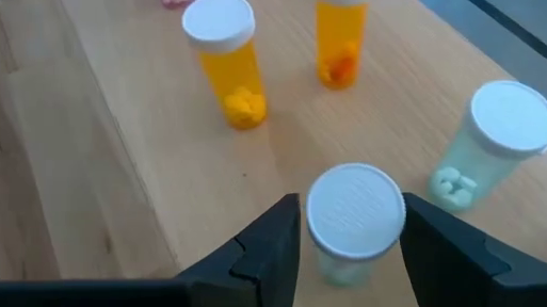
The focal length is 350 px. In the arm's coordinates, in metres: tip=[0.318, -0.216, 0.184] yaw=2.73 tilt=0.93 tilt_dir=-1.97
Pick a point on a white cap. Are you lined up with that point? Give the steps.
White cap: at (355, 207)
Spot straight below the gripper: (355, 206)
Offset right in the image ~ -0.002 m
Offset up in the image ~ -0.007 m
Image right, in the arm's axes = (cos(yaw), sin(yaw)) = (cos(2.73), sin(2.73)) = (-0.916, 0.400)
Image up, in the arm's axes = (-sin(yaw), cos(yaw)) = (-0.400, -0.916)
Move = offset right * image right + offset up * image up = -0.002 * (-0.916, 0.400) + (-0.007) * (-0.400, -0.916) = (0.005, 0.006) m
Target = tip + move = (0.318, -0.216) + (0.005, 0.006) = (0.323, -0.210) m
Distance to move = sqrt(0.005**2 + 0.006**2) = 0.008 m
Lined up (within 0.02 m)? 0.008 < 0.02, so yes
